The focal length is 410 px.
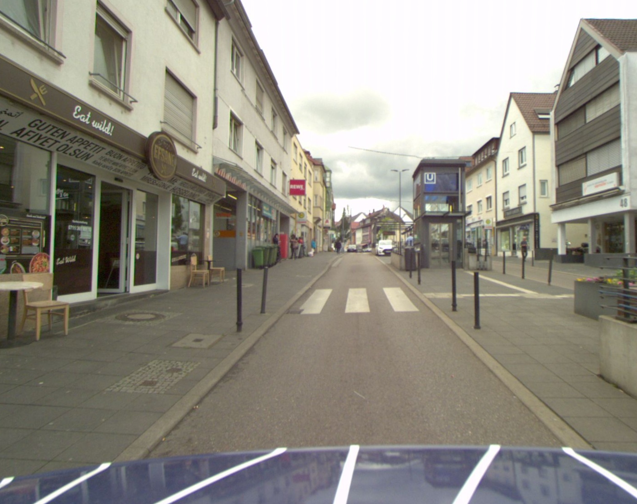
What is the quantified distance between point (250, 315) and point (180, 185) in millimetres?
3842

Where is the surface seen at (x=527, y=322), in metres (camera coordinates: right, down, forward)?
(3.84, 1.28, 7.26)

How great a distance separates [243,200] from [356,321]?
11.2 meters

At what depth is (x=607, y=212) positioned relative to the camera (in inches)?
774

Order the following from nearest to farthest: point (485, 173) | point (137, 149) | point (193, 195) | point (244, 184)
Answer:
point (137, 149), point (193, 195), point (244, 184), point (485, 173)

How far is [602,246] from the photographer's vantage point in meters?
24.4

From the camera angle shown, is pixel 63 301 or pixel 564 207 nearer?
pixel 63 301

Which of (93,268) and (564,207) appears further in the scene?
(564,207)

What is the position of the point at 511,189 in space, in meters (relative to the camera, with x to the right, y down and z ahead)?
(16.08, -5.14, 32.77)

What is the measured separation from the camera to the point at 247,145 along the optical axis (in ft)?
58.5

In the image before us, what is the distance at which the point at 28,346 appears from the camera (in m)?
6.19

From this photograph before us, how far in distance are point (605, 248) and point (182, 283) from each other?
24934 millimetres

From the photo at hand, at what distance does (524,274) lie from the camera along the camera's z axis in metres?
17.5

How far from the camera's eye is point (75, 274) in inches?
308

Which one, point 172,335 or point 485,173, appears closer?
point 172,335

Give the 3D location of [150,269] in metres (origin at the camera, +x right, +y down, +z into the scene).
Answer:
(-4.06, 0.41, 10.68)

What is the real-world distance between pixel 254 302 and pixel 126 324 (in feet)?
11.3

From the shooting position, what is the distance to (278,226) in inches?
995

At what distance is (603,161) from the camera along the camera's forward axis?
66.6 feet

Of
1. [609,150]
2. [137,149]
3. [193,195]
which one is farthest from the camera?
[609,150]

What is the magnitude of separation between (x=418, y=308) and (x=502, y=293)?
10.7ft

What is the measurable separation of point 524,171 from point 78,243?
30.7 metres

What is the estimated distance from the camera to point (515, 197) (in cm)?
3208
